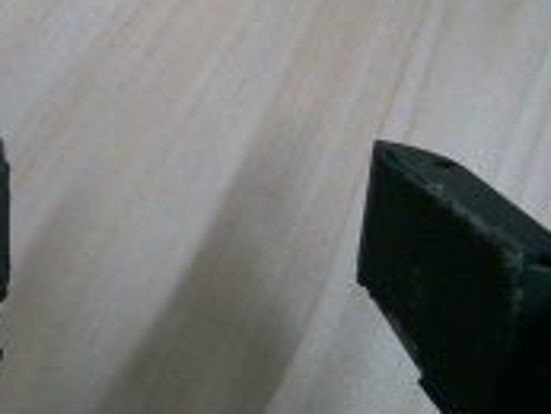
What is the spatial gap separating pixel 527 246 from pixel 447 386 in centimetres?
1.8

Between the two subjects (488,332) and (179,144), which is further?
(179,144)

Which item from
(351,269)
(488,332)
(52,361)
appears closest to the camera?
(488,332)

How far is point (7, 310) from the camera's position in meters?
0.113

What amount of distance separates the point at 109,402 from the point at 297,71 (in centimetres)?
7.4

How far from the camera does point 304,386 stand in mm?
126

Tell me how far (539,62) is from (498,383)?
109 millimetres

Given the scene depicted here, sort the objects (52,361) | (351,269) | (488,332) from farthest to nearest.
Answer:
(351,269)
(52,361)
(488,332)

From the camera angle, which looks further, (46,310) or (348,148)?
(348,148)

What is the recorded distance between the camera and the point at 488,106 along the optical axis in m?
0.154

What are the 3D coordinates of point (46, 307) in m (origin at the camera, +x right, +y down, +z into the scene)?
(-0.039, 0.017, 0.116)

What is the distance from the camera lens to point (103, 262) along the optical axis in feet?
0.396

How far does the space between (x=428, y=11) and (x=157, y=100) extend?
0.210 ft

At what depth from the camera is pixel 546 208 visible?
0.150m

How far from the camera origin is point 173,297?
0.123 m

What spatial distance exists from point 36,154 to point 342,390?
0.068 metres

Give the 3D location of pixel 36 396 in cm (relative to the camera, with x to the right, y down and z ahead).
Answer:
(-3.9, 3.2, 11.2)

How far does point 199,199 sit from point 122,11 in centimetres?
4.2

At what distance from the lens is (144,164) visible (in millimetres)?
128

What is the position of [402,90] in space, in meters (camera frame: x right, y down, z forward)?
(0.025, -0.024, 0.149)

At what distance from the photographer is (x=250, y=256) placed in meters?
0.129

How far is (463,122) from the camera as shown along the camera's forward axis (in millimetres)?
151
